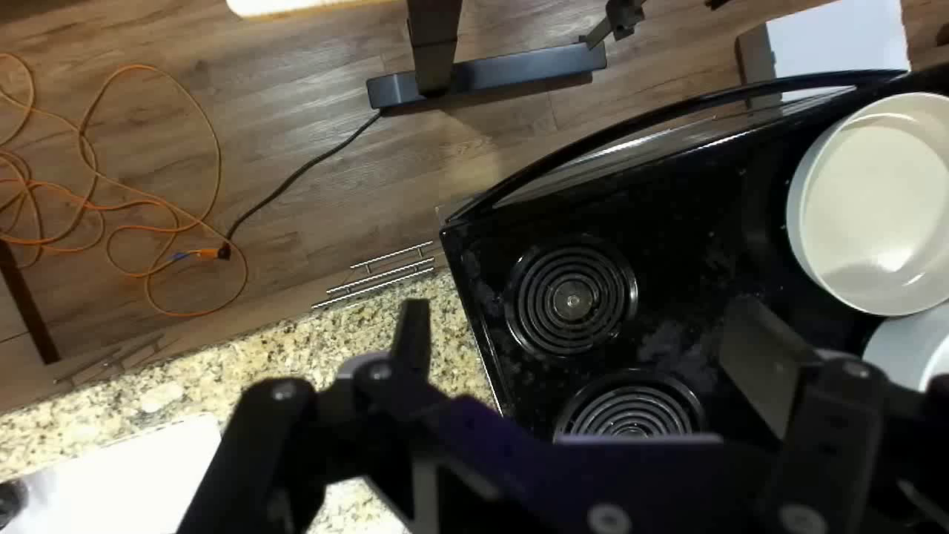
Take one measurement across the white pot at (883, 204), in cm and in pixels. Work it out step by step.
Real size ≈ 26.3 cm
Edge pixels: (867, 106), (867, 312)
Size in the image = 312 - 106 = 206 px
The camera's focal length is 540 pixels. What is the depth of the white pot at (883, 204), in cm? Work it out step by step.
Distance from the camera = focal length × real size / size in the image = 540 × 26.3 / 206 = 68.9 cm
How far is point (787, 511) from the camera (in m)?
0.071
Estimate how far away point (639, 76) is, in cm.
160.0
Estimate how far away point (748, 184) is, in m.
0.714
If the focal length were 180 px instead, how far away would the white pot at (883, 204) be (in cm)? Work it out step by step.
Distance from the camera = focal length × real size / size in the image = 180 × 26.3 / 206 = 23.0 cm
